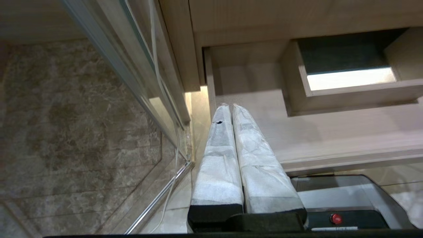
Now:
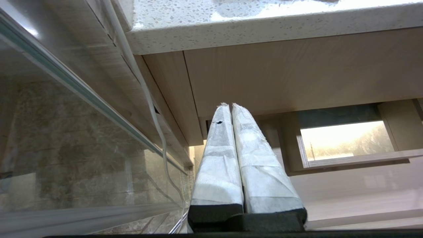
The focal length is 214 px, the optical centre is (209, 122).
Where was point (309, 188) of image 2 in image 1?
[312, 128]
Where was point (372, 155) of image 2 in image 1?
[379, 85]
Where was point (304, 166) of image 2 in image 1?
[307, 95]
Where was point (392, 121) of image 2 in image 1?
[400, 61]
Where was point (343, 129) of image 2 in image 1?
[347, 72]
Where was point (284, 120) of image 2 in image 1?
[285, 59]
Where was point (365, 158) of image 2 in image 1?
[372, 88]
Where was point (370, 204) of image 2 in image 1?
[377, 143]
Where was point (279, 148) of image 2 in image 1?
[279, 90]
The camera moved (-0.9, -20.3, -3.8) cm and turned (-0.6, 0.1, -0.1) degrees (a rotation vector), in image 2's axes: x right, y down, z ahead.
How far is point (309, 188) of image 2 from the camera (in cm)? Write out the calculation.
Match in image 1: (312, 128)
Lens distortion: small
With the camera's turn undone = (312, 128) rotated by (0.6, -0.1, 0.1) degrees = (312, 126)
Shift in y = 126 - 188 = -62 px
Pixels from centre = 126 - 122 = 4 px
Depth = (focal length × move down - pixels from centre × move ahead) / shift = (214 × (-20.3) - 4 × (-3.8)) / (-62) = (-4344.2 - (-15.2)) / (-62) = -4329 / (-62) = 69.8 cm
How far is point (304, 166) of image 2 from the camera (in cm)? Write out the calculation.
Match in image 1: (307, 95)
Lens distortion: small
With the camera's turn undone = (307, 95) rotated by (0.6, -0.1, 0.1) degrees = (307, 93)
Shift in y = 93 - 166 = -73 px
Pixels from centre = 93 - 122 = -29 px
Depth = (focal length × move down - pixels from centre × move ahead) / shift = (214 × (-20.3) - (-29) × (-3.8)) / (-73) = (-4344.2 - 110.2) / (-73) = -4454.4 / (-73) = 61.0 cm
